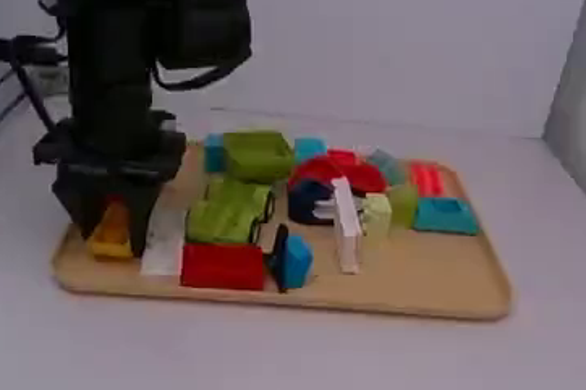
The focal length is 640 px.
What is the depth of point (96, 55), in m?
0.422
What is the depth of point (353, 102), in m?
0.827
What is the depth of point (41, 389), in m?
0.404
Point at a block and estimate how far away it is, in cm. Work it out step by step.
Location: (447, 216)
Opposite edges: (416, 212), (475, 218)
Size in the image = √((475 - 416)² + (218 - 212)²) = 59 px
Real size ≈ 5.8 cm
Depth = focal length · real size / size in the image = 640 · 5.8 / 59 = 62.9 cm
